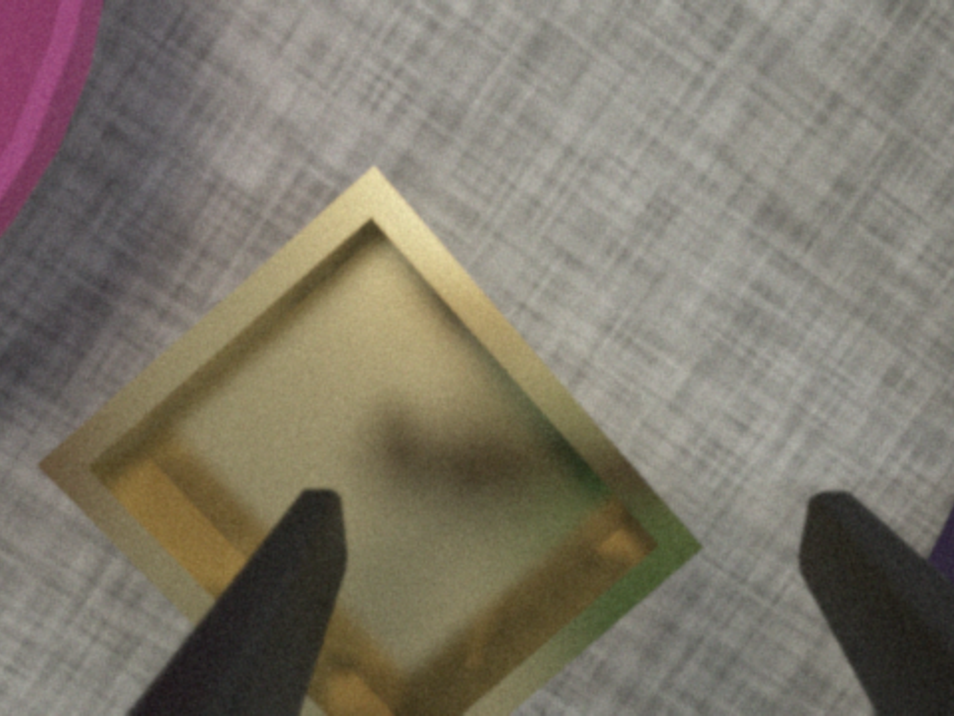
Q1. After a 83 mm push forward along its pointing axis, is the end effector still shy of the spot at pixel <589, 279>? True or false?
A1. false

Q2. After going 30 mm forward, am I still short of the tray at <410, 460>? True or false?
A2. true

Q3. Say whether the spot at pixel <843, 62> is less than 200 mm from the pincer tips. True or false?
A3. true

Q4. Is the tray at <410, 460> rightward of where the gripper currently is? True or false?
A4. false

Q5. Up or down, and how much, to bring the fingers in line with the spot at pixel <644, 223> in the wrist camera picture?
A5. up: 37 mm

